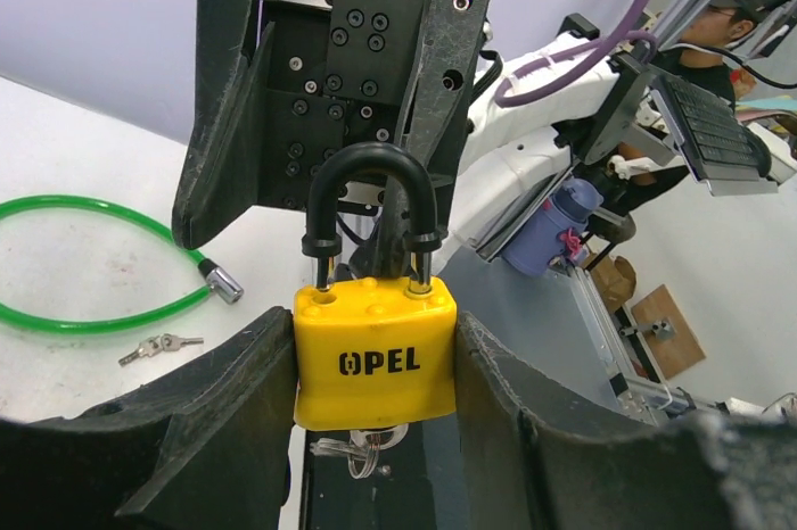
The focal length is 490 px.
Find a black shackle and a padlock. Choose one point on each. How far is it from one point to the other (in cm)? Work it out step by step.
Black shackle: at (370, 157), depth ~ 11.8 cm
Padlock: at (374, 324), depth ~ 12.6 cm
Difference in the image plane ~ 4.1 cm
Depth difference = 12.6 - 11.8 = 0.8 cm
Total distance = sqrt(difference in the image plane**2 + depth difference**2) = sqrt(4.1**2 + 0.8**2) = 4.2 cm
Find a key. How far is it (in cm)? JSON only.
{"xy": [149, 348], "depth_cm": 47.7}
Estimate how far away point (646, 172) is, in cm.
142.0
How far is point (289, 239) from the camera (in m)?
0.685
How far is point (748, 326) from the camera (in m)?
2.143
